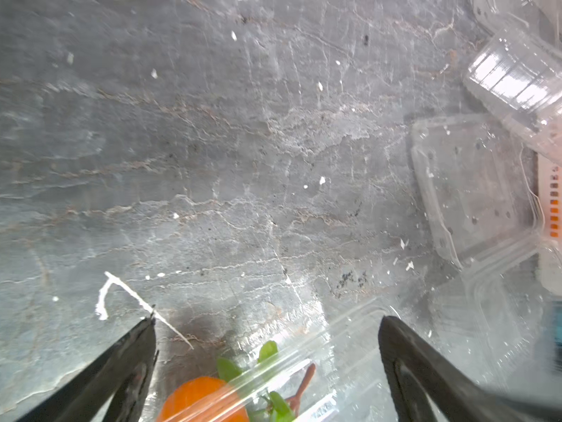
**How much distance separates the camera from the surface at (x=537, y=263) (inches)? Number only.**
14.5

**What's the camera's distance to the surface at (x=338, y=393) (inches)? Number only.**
8.4

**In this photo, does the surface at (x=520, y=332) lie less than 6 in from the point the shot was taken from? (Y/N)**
N.

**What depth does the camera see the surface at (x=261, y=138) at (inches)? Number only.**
6.5

